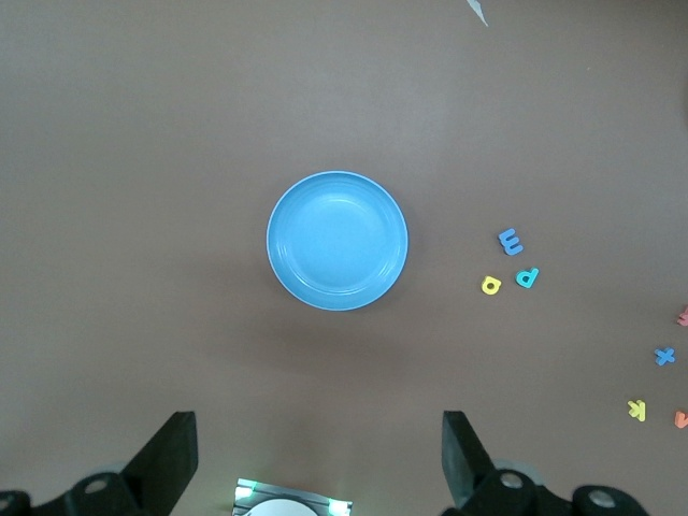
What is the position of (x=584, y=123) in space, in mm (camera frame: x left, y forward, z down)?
(-325, 567, -192)

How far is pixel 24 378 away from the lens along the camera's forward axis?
0.661m

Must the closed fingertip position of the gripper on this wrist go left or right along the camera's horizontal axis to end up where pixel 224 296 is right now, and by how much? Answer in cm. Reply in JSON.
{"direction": "left", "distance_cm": 17.5}

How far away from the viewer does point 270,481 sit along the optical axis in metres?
0.687

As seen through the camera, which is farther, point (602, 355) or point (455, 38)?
point (602, 355)

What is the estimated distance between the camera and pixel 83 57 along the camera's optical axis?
1.854ft

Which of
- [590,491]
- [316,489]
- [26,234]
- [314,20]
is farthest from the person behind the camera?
[316,489]

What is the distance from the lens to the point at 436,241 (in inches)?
23.79

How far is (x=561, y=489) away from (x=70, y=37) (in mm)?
1001

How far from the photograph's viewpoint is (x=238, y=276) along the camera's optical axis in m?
0.620

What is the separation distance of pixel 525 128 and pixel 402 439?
50.2 cm

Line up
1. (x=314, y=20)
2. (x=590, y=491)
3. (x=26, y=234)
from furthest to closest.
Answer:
(x=26, y=234) → (x=314, y=20) → (x=590, y=491)

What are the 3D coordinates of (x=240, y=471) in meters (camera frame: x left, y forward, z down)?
(0.177, 0.685, 0.345)

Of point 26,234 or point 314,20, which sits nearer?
point 314,20

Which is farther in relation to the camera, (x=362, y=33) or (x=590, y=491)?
(x=362, y=33)

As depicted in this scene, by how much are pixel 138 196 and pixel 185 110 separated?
0.142m

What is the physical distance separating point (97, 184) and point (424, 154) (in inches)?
18.54

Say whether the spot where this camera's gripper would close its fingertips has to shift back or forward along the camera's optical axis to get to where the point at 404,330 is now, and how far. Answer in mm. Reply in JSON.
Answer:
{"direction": "forward", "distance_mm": 467}

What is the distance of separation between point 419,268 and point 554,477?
0.418 metres

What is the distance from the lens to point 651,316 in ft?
2.030

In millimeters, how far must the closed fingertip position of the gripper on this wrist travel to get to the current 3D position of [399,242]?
440

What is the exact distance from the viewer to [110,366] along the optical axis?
654 mm

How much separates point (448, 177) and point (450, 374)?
0.979ft

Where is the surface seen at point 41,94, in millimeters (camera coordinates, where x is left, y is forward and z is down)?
(426, 575, -235)

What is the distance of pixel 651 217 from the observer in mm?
590

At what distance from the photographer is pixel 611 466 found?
2.192 feet

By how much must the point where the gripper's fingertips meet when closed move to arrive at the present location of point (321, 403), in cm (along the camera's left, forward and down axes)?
(3.0, 49.2, 16.0)
